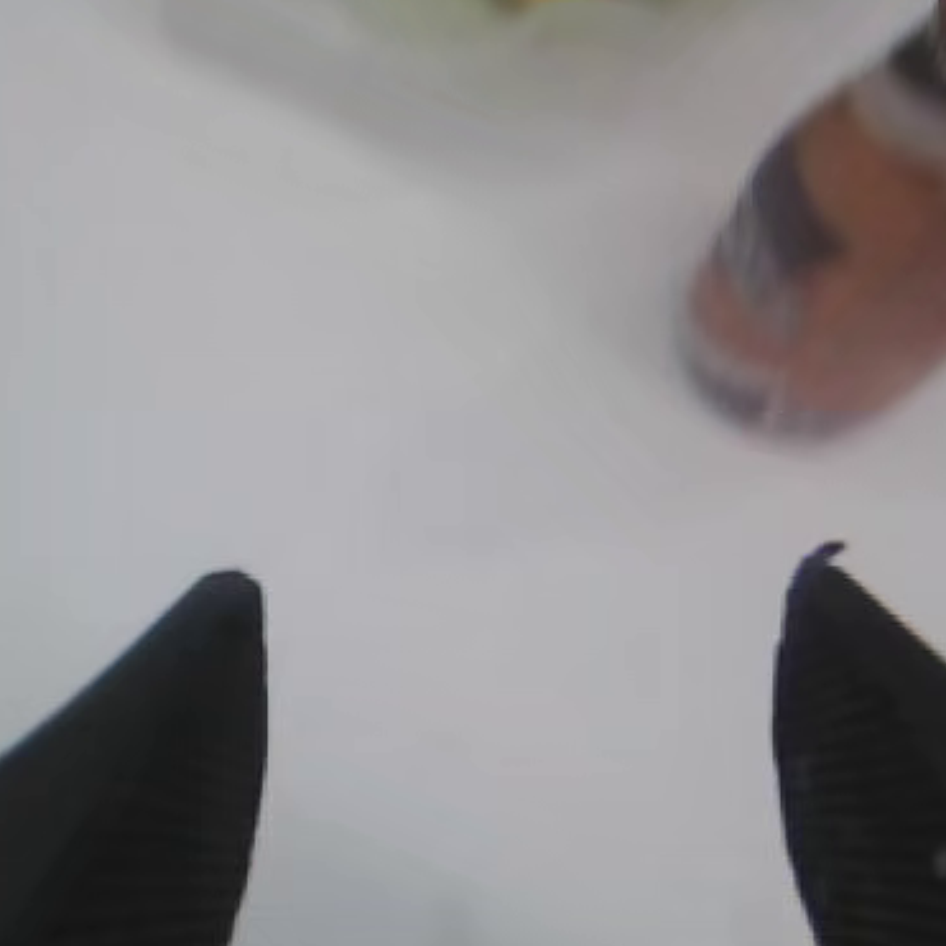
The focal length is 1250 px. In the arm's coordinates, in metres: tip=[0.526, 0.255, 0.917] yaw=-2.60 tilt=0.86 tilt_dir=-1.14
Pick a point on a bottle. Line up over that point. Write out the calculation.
Bottle: at (919, 197)
Where the gripper would land: (410, 829)
Gap right in the image ~ 0.073 m
Gap up in the image ~ 0.088 m
Image right, in the arm's axes = (cos(yaw), sin(yaw)) = (cos(-2.60), sin(-2.60)) = (-0.857, -0.516)
Image up, in the arm's axes = (-sin(yaw), cos(yaw)) = (0.516, -0.857)
Move = gap right * image right + gap up * image up = 0.073 * (-0.857, -0.516) + 0.088 * (0.516, -0.857) = (-0.017, -0.113) m
Goal = tip + move = (0.526, 0.255) + (-0.017, -0.113) = (0.509, 0.142) m
Distance to move = sqrt((-0.017)**2 + (-0.113)**2) = 0.114 m
Lined up before the move (within 0.02 m)? 0.114 >= 0.02, so no
